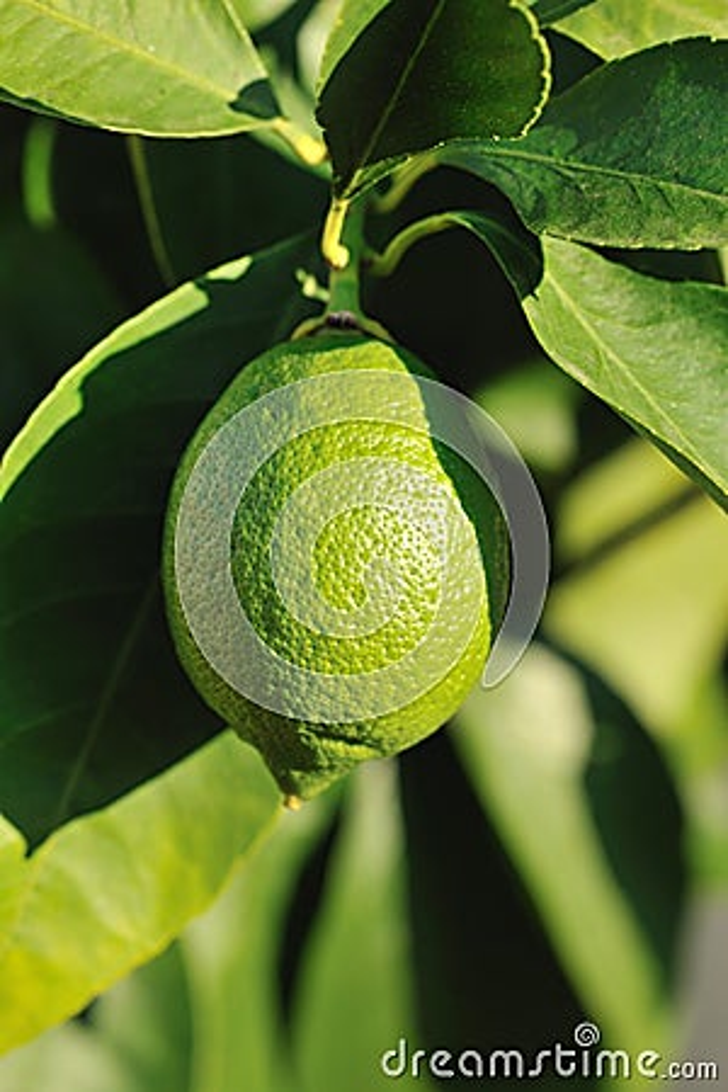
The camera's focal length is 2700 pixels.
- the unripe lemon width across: 5 cm
